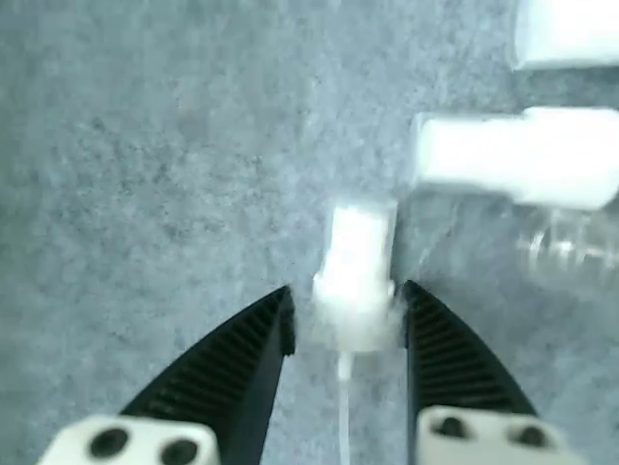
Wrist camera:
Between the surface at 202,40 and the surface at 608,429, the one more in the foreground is the surface at 202,40.
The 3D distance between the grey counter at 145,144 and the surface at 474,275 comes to 101 millimeters.
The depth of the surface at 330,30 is 105 millimeters.
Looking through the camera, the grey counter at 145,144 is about 125 millimeters away.
